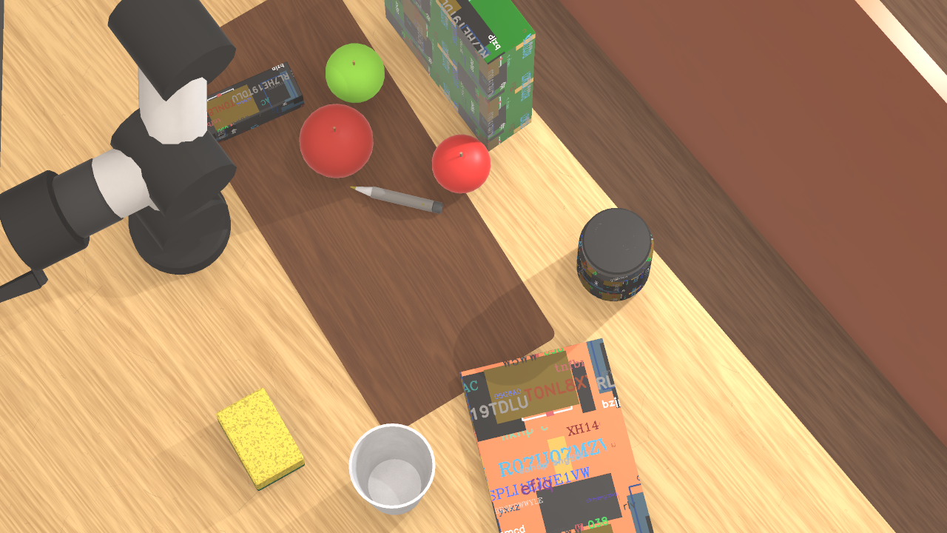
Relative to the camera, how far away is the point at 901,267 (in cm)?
397.3

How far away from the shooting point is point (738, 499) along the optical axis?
3.48 metres

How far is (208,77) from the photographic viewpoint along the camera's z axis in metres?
3.07

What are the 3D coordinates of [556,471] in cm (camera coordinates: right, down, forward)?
(8.8, 21.6, 348.1)

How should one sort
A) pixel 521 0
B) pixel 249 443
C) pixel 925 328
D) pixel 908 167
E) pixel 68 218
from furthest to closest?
pixel 521 0 > pixel 925 328 > pixel 908 167 > pixel 249 443 > pixel 68 218

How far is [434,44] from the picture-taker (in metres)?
3.48

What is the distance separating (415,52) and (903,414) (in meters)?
1.07

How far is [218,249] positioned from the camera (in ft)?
11.59

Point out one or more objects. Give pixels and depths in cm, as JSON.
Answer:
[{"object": "cup", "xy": [392, 468], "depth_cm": 349.0}, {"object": "jar", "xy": [615, 255], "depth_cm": 344.6}]

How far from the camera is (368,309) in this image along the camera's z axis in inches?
139.32

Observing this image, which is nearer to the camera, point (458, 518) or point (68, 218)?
point (68, 218)

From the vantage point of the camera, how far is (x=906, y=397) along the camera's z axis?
4.35 metres

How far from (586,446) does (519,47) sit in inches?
17.70

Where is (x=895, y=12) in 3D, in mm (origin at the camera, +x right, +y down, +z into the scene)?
(575, -346, 4503)

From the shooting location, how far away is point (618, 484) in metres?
3.48

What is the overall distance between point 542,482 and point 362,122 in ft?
1.41

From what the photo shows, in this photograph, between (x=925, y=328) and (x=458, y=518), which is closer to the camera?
(x=458, y=518)

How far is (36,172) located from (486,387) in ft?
1.79
